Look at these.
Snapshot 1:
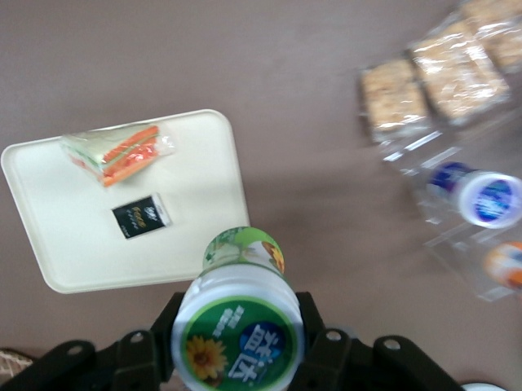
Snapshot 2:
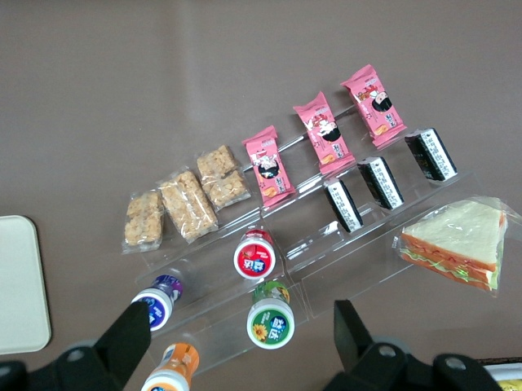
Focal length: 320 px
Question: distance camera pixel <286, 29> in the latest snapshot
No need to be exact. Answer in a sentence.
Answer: It's 0.56 meters away.

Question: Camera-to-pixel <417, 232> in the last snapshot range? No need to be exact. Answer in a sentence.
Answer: I'd estimate 0.40 meters.

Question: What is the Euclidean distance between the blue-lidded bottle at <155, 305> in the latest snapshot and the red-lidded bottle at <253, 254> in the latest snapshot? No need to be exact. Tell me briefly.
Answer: Best guess: 0.15 meters.

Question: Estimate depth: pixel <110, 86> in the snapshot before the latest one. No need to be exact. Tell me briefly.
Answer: Maybe 0.47 meters.

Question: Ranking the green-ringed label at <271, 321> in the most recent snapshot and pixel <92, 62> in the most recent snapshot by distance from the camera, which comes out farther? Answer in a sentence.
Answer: Pixel <92, 62> in the most recent snapshot lies farther out.

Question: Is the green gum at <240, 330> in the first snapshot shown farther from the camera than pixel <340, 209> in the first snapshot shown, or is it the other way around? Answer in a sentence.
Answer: Pixel <340, 209> in the first snapshot shown is deeper.

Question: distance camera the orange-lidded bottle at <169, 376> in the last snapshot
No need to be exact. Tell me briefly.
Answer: 0.37 meters or so.

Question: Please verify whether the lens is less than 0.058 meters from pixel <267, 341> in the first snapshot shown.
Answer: no

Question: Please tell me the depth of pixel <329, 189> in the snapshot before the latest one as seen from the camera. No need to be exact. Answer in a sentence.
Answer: It's 0.48 meters away.

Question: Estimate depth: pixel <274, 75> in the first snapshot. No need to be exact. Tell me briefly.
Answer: Roughly 0.45 meters.

